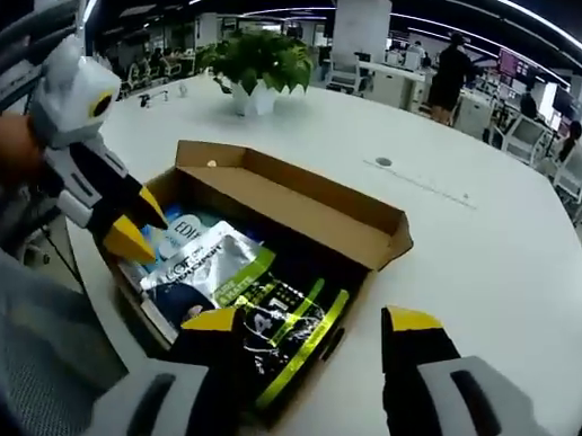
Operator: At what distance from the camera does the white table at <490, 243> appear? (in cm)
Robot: 31.7
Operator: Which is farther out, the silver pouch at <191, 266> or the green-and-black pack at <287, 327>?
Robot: silver pouch
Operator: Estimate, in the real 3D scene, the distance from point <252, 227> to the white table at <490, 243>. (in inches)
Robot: 16.0
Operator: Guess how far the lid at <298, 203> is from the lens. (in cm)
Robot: 33.8
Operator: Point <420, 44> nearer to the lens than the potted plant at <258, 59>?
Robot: no
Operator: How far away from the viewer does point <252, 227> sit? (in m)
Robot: 0.259
